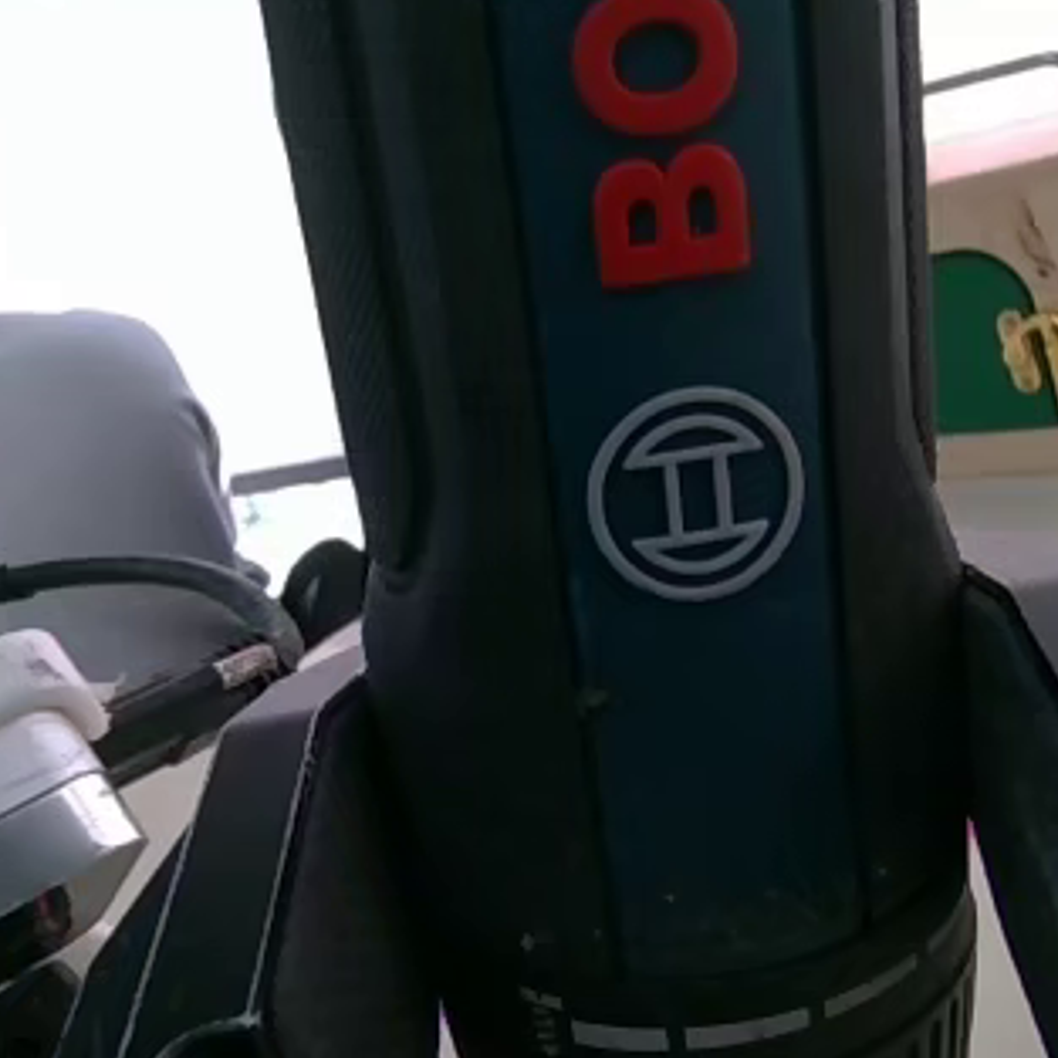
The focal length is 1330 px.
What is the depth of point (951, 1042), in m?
0.089
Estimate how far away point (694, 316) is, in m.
0.065
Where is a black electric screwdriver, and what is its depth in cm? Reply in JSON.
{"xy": [596, 32], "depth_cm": 6.0}
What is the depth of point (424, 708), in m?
0.076
